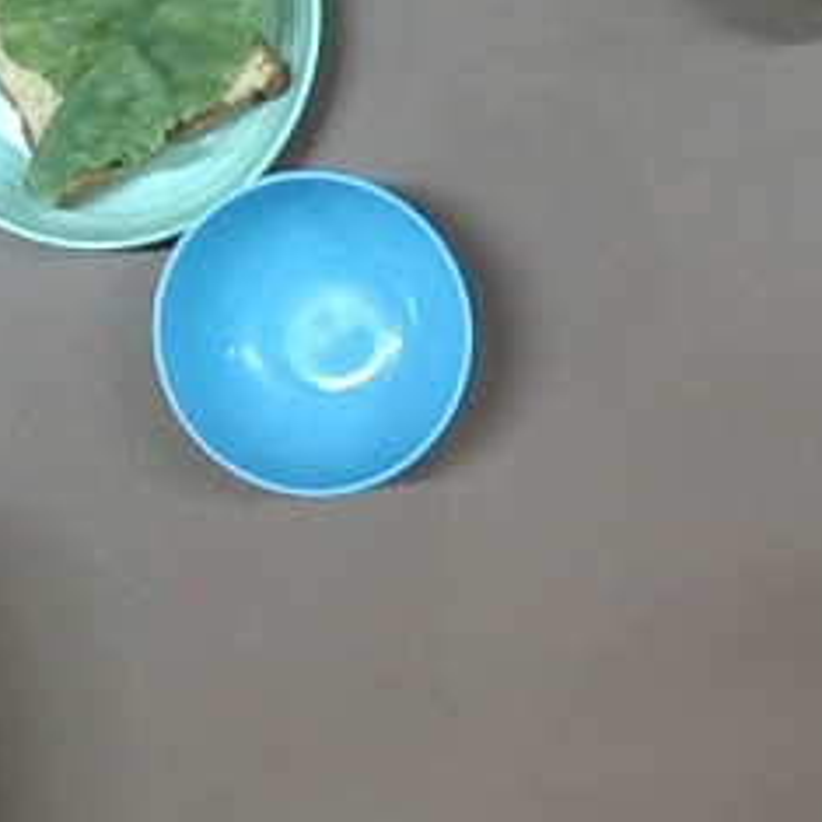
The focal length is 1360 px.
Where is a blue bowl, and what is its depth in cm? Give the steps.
Location: (313, 313)
Endpoints: (313, 173), (313, 494)
Size in the image = 494 - 173 = 321 px
Physical size ≈ 13.5 cm
Distance from the camera = focal length * physical size / size in the image = 1360 * 13.5 / 321 = 57.2 cm
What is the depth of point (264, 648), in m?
0.66
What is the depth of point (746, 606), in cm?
64.4
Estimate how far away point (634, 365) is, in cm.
62.1
